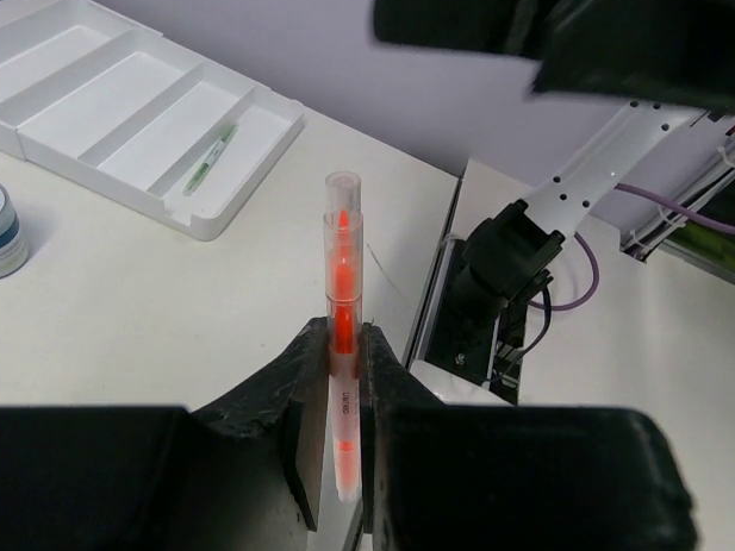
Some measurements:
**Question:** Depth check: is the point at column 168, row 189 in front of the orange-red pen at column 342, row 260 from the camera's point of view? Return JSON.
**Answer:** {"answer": false}

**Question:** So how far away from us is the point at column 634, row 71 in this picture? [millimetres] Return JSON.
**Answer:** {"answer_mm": 104}

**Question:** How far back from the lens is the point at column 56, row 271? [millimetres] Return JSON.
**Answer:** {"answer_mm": 437}

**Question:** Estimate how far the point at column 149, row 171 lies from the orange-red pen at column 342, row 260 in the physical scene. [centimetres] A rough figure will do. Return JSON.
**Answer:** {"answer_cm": 50}

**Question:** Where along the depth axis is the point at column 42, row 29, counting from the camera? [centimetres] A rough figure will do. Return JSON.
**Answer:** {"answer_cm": 61}

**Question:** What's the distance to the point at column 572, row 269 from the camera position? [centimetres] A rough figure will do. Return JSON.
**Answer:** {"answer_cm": 67}

